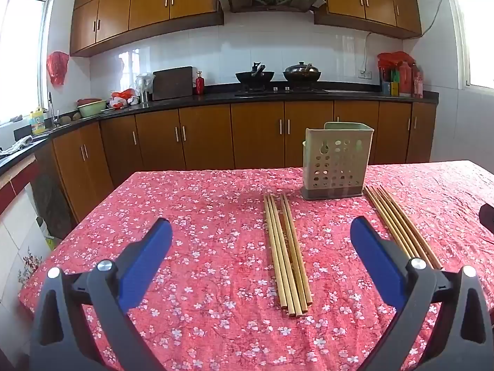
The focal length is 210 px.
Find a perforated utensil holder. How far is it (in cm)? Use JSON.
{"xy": [336, 150], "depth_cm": 37.3}
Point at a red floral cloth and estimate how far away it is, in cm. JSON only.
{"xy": [210, 317], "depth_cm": 17.8}
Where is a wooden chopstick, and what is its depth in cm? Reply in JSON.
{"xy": [291, 221], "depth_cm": 33.9}
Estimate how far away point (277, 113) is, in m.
1.47
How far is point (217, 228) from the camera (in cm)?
33.2
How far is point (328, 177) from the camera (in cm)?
39.4
